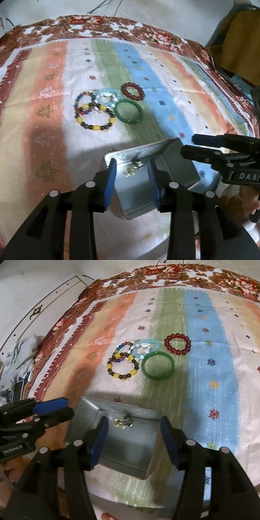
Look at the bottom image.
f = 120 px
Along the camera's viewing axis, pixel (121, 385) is 27.1 centimetres out.
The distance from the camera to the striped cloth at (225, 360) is 21.2 centimetres.
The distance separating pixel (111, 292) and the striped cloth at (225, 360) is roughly 76.6 centimetres.
